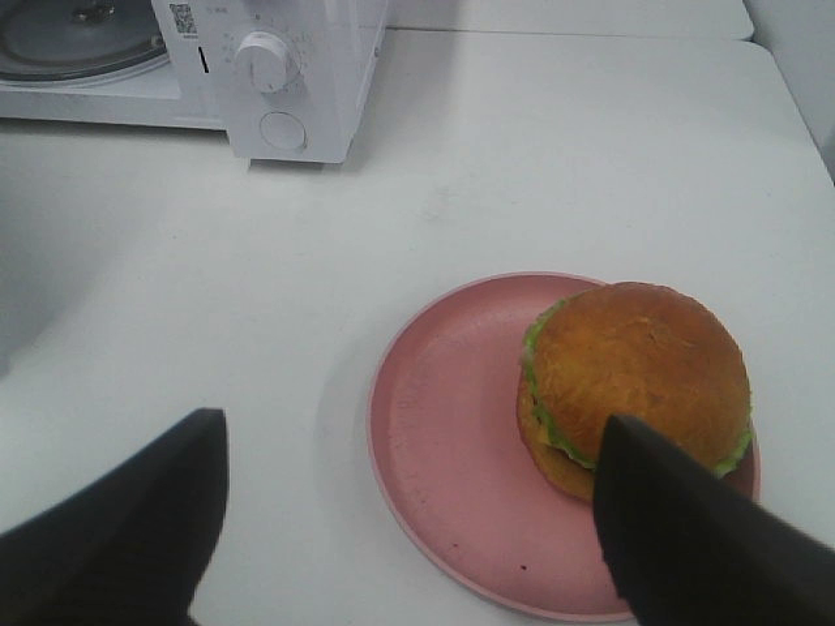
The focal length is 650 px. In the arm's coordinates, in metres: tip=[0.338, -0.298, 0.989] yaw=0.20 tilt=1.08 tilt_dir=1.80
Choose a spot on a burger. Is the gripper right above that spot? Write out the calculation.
Burger: pixel (634, 385)
Where the gripper would land: below the image
Offset right in the image ≈ 0.089 m
Offset up in the image ≈ 0.095 m
Image right, in the arm's axes = (cos(yaw), sin(yaw)) = (cos(0.20), sin(0.20)) = (0.980, 0.199)
Image up, in the arm's axes = (-sin(yaw), cos(yaw)) = (-0.199, 0.980)
Move = offset right × image right + offset up × image up = 0.089 × (0.980, 0.199) + 0.095 × (-0.199, 0.980) = (0.068, 0.111) m
New position = tip + move = (0.338, -0.298) + (0.068, 0.111) = (0.406, -0.187) m
Distance to move = √(0.068² + 0.111²) = 0.130 m
Lined up (within 0.02 m)? 0.130 ≥ 0.02, so no
